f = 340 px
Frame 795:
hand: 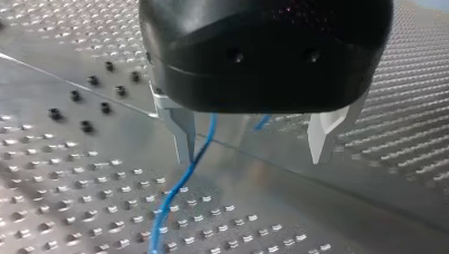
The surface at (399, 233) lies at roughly 29cm from the camera.
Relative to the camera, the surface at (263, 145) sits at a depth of 34cm.
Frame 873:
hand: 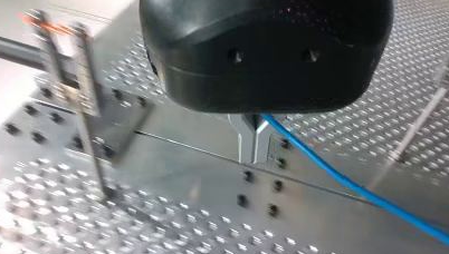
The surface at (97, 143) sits 34cm from the camera.
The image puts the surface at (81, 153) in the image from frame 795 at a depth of 28cm.
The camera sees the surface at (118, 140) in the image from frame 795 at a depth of 30cm.
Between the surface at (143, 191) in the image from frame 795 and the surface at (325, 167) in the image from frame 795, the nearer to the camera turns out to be the surface at (143, 191) in the image from frame 795.
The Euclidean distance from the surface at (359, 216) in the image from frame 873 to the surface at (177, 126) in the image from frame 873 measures 21cm.
